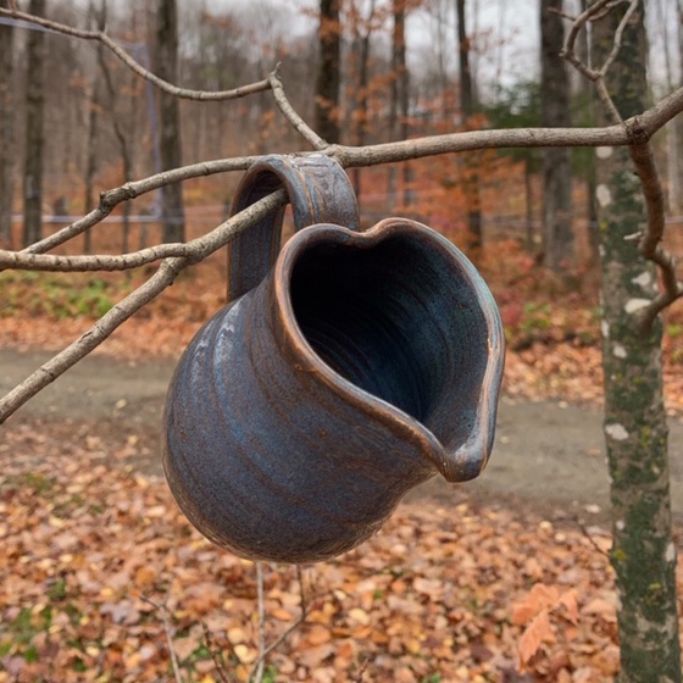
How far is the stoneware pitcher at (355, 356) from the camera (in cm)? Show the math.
Endpoints: (317, 151), (317, 561)
Real size ≈ 18.8 cm
Apparent size = 561 − 151 = 410 px
Focal length ≈ 990 px
Distance from the camera = focal length × real size ÷ apparent size = 990 × 18.8 ÷ 410 = 45.4 cm
